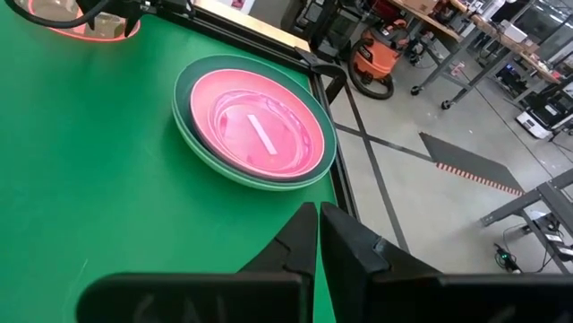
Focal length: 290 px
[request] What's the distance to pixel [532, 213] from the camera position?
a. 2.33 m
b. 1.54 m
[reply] a
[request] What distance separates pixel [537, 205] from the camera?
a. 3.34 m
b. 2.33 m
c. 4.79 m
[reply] b
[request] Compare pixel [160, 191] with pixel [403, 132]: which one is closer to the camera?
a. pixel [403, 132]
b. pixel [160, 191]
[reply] b
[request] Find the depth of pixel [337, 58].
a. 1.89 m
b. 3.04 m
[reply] b
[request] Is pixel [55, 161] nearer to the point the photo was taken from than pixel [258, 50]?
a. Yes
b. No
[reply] a
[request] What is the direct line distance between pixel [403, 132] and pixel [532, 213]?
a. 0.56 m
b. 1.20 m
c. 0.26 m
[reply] b
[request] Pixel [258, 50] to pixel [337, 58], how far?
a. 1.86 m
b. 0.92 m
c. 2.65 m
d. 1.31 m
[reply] c
